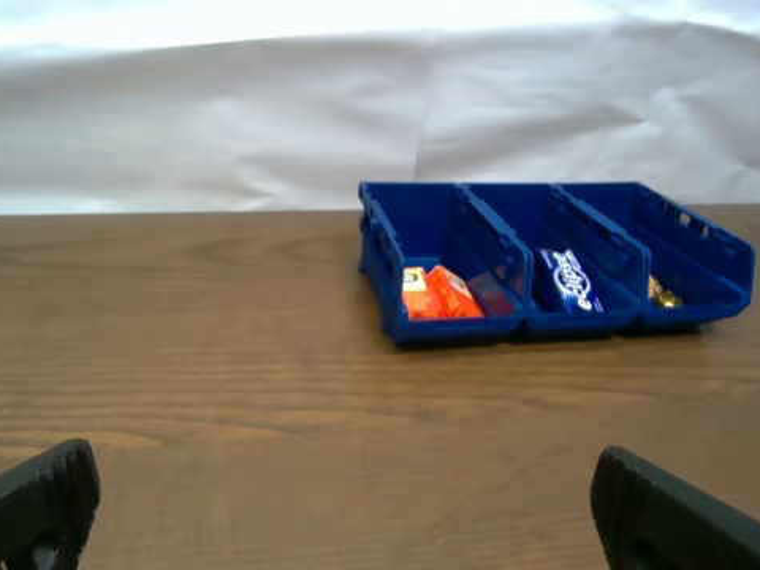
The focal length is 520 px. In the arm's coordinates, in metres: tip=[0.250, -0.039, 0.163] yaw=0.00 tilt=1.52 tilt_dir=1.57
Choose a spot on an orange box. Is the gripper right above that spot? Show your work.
Orange box: pixel (448, 285)
Spot straight below the gripper: below the image
Gap right in the image ≈ 0.082 m
Gap up in the image ≈ 0.304 m
Image right, in the arm's axes = (cos(yaw), sin(yaw)) = (cos(0.00), sin(0.00)) = (1.000, 0.000)
Image up, in the arm's axes = (-sin(yaw), cos(yaw)) = (0.000, 1.000)
Move = gap right * image right + gap up * image up = 0.082 * (1.000, 0.000) + 0.304 * (0.000, 1.000) = (0.082, 0.304) m
Goal = tip + move = (0.250, -0.039) + (0.082, 0.304) = (0.332, 0.265) m
Length of the move = sqrt(0.082^2 + 0.304^2) = 0.315 m
Lined up (within 0.02 m)? 0.315 >= 0.02, so no
